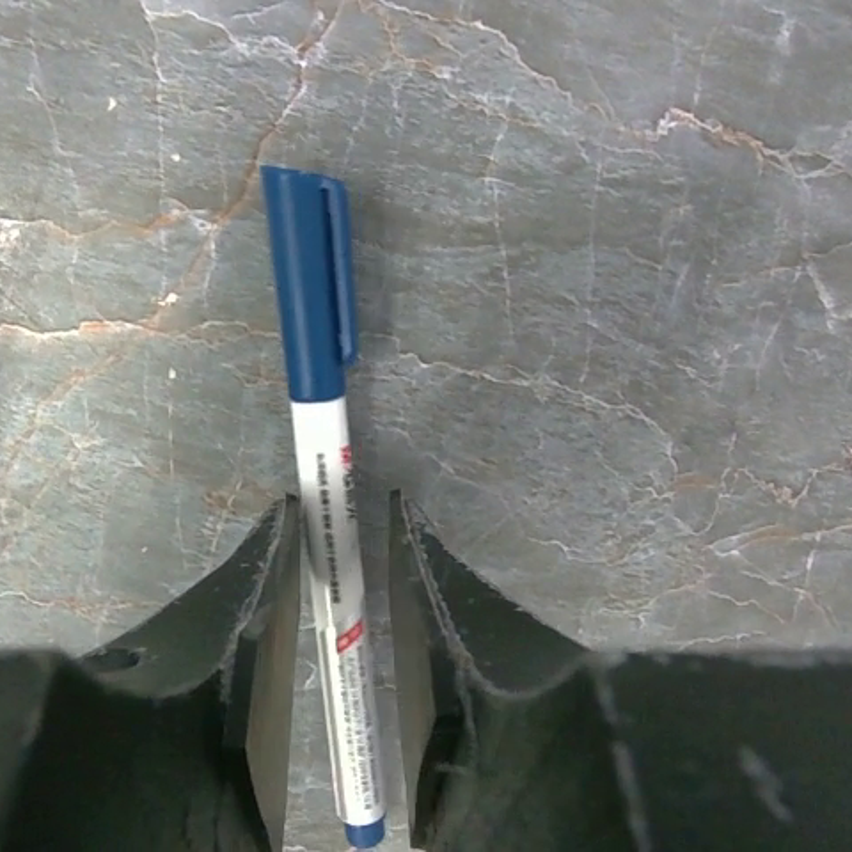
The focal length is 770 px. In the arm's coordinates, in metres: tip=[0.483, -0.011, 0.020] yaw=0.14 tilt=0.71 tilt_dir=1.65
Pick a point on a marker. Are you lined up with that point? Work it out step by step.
Marker: at (304, 196)
Spot straight below the gripper: (346, 515)
Gap right in the image ≈ -0.007 m
Gap up in the image ≈ 0.059 m
Image right, in the arm's axes = (cos(yaw), sin(yaw)) = (cos(0.14), sin(0.14)) = (0.990, 0.140)
Image up, in the arm's axes = (-sin(yaw), cos(yaw)) = (-0.140, 0.990)
Move = gap right × image right + gap up × image up = -0.007 × (0.990, 0.140) + 0.059 × (-0.140, 0.990) = (-0.015, 0.057) m
Goal = tip + move = (0.483, -0.011) + (-0.015, 0.057) = (0.468, 0.046) m
Distance to move = √((-0.015)² + 0.057²) = 0.059 m
Lined up (within 0.02 m)? 0.059 ≥ 0.02, so no
